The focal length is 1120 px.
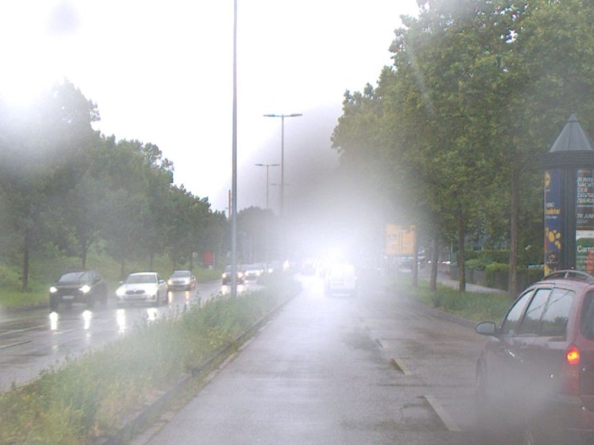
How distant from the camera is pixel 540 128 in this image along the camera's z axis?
111 feet

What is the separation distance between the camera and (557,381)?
26.1 ft

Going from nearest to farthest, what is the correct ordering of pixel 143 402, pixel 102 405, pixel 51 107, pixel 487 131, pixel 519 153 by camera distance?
pixel 102 405, pixel 143 402, pixel 519 153, pixel 487 131, pixel 51 107

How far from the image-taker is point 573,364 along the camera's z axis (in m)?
7.73

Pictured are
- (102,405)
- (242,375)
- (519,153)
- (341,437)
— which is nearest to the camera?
(102,405)

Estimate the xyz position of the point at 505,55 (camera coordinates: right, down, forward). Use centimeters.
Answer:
(650, -498, 3521)

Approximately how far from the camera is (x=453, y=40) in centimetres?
3594

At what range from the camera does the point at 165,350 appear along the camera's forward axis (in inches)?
516

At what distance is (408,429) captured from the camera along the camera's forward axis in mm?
10805

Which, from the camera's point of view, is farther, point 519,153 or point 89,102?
point 89,102

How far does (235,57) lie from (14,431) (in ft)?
83.5

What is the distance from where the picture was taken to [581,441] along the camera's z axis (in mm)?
7473

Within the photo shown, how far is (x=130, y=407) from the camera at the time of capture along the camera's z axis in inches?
414

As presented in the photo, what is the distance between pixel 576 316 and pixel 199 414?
505 cm

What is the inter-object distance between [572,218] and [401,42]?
11997 mm

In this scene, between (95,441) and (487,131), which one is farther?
(487,131)

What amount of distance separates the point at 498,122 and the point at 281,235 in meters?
33.4

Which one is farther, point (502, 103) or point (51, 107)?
point (51, 107)

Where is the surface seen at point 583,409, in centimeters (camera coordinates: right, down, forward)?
(198, 124, 771)

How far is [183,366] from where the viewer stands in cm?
1422

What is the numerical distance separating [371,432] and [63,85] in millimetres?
54485

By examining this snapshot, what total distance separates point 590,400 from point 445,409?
4.75 m

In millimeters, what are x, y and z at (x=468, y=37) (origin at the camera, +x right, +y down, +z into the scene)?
(5377, -5542, 35388)
